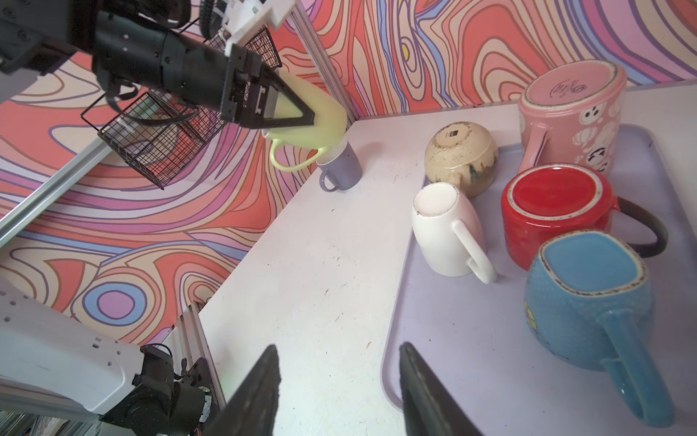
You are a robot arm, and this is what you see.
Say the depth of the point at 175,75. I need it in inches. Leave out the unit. 9.1
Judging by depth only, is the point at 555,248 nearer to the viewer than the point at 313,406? Yes
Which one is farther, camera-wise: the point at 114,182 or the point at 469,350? point at 114,182
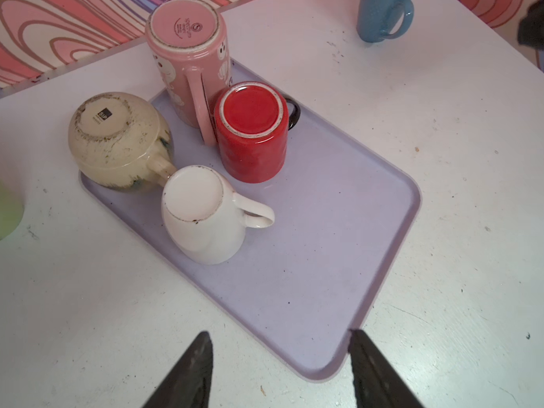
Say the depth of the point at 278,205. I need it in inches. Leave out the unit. 13.4
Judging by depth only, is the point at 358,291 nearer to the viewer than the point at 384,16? Yes
